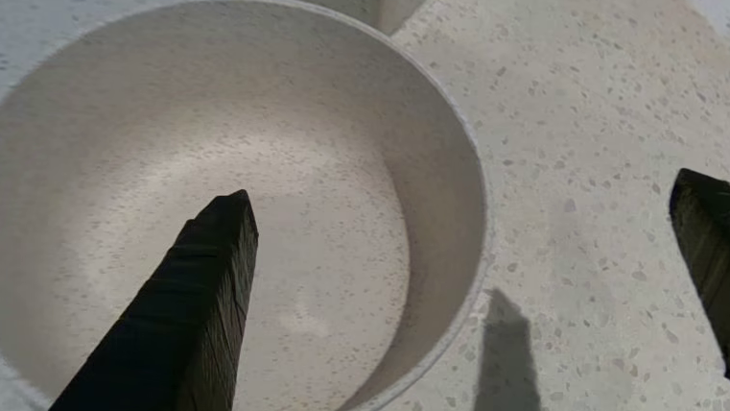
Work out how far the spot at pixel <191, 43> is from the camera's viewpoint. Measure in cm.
Approximately 18.9 cm.

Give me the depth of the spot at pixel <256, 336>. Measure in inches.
Approximately 7.4 in.

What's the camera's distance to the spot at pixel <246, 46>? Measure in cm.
Approximately 19.4 cm.

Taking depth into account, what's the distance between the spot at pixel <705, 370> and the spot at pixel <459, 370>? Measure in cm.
Approximately 9.0 cm.

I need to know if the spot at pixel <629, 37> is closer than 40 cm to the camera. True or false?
True.

